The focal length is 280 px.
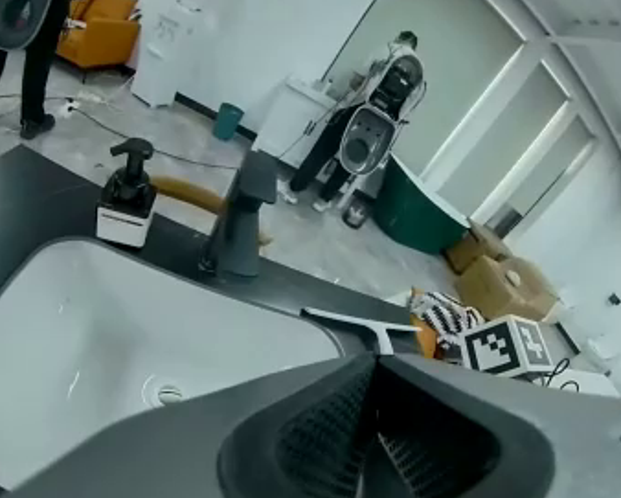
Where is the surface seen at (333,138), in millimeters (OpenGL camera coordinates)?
(151, 814, -1949)

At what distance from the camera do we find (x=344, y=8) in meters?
1.903

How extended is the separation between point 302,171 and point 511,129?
2.442 meters

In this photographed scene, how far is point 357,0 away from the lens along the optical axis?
1.858m

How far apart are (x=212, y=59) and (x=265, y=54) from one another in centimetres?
48.5

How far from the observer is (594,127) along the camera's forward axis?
2172 millimetres

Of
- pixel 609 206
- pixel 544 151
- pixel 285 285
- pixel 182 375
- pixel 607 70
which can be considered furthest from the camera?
pixel 609 206

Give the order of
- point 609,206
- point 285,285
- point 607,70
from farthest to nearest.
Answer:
1. point 609,206
2. point 607,70
3. point 285,285

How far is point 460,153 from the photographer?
8.394 ft

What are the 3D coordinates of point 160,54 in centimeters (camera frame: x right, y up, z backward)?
(-127.3, 150.0, -186.1)

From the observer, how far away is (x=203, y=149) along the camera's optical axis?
208.4cm

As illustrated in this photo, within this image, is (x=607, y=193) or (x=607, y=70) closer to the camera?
(x=607, y=70)

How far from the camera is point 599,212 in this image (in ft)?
9.334

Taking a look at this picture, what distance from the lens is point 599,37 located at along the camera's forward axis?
1097 mm

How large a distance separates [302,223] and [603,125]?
401.5 cm

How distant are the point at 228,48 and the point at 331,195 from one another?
161.9cm

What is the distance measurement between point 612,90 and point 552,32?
1.151 metres

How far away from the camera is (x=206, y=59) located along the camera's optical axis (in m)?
2.165

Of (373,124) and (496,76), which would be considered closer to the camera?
(373,124)

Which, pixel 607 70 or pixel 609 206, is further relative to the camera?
pixel 609 206

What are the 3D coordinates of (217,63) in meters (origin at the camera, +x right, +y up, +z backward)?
(-0.900, 1.628, -2.193)

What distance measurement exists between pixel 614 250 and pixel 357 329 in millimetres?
4931

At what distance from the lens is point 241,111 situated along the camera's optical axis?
7.492 feet
